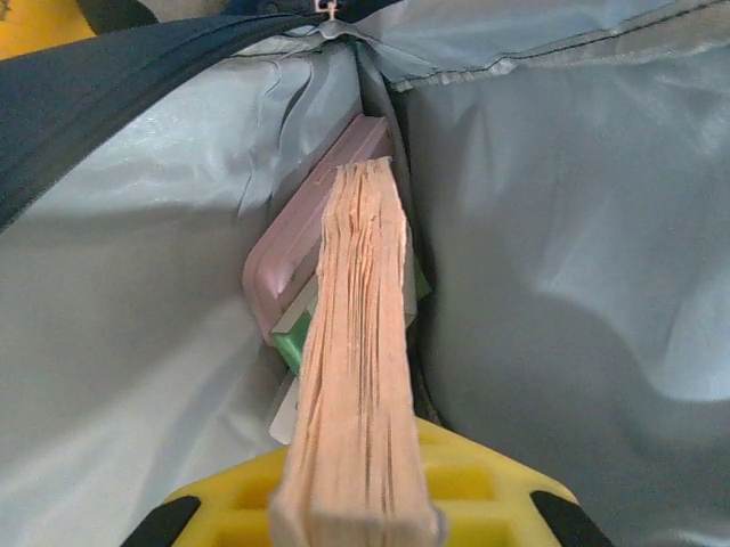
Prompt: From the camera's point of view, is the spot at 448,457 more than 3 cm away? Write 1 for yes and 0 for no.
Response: 1

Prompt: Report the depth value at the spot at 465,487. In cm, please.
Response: 6.9 cm

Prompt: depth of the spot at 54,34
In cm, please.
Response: 22.0 cm

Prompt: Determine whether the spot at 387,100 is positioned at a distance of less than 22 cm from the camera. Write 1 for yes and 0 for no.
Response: 0

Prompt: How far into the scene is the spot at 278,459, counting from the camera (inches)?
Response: 2.9 in

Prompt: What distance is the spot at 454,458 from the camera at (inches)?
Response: 2.9 in

